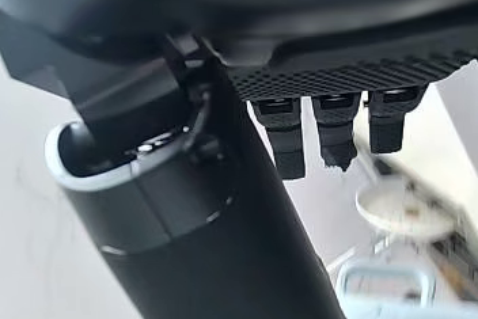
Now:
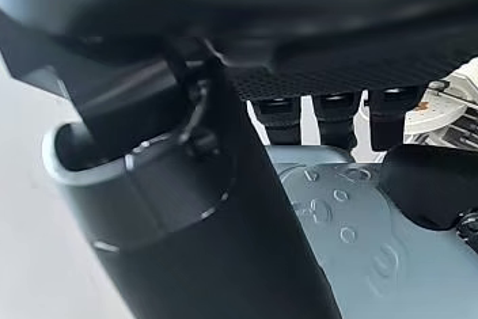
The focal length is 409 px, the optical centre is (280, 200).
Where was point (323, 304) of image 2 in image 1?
on the gripper
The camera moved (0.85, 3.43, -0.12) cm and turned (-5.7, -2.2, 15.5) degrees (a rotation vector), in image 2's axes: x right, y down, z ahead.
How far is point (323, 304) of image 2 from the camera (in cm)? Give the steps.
Same point in image 1: it moves with the camera, so can't triangulate
Depth ≈ 8.2 cm
